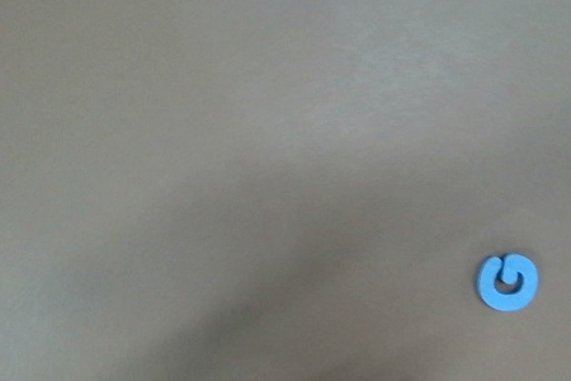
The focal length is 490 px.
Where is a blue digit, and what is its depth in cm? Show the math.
Position in the image: (511, 268)
Endpoints: (476, 282), (537, 282)
Apparent size = 537 - 476 = 61 px
Real size: about 3.3 cm
Distance from the camera = focal length * real size / apparent size = 490 * 3.3 / 61 = 26.5 cm
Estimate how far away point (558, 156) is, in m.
0.253
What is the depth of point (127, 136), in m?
0.247
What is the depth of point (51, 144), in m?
0.247
